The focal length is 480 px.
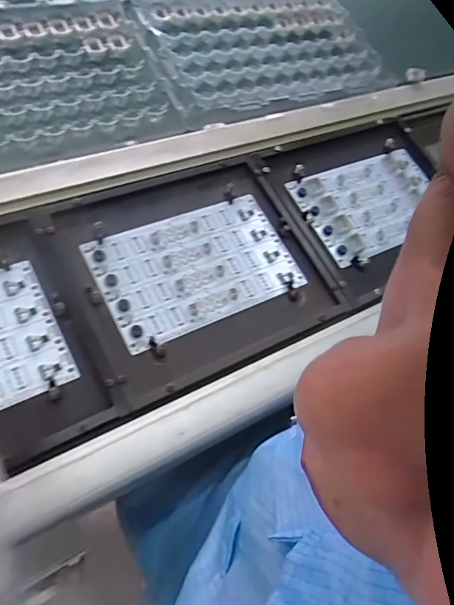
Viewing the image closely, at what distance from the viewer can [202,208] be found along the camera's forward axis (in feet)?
1.79

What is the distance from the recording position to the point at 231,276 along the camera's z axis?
516 millimetres

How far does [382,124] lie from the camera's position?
2.286 ft

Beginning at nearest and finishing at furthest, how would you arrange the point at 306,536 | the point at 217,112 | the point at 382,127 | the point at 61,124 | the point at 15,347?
1. the point at 306,536
2. the point at 15,347
3. the point at 61,124
4. the point at 217,112
5. the point at 382,127

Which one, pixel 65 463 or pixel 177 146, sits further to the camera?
pixel 177 146

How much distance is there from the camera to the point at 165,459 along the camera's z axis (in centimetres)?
40.7

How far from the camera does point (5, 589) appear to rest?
0.984ft

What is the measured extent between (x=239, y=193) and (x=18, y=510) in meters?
0.39

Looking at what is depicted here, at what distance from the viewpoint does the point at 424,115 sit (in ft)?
2.44

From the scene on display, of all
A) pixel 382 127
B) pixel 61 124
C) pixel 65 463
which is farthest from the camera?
pixel 382 127

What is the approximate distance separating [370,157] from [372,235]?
0.13m

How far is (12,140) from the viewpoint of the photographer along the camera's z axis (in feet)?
1.62

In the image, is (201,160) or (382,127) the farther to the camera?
(382,127)

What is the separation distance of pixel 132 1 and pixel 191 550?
0.71 metres

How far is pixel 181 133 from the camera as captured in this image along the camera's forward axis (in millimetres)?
582

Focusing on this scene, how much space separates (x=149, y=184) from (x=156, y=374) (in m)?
0.22

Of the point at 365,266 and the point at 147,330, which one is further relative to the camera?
the point at 365,266

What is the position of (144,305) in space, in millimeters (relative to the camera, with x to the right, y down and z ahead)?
(-82, 3, 476)

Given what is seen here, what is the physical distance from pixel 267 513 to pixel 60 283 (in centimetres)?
28.8

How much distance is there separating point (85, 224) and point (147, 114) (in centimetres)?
16.2

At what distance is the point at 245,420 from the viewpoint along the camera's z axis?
44.6 centimetres

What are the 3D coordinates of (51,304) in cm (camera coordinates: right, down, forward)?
(-16.4, 0.2, 44.9)

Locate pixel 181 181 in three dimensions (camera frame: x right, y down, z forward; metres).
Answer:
(-0.051, -0.138, 0.547)
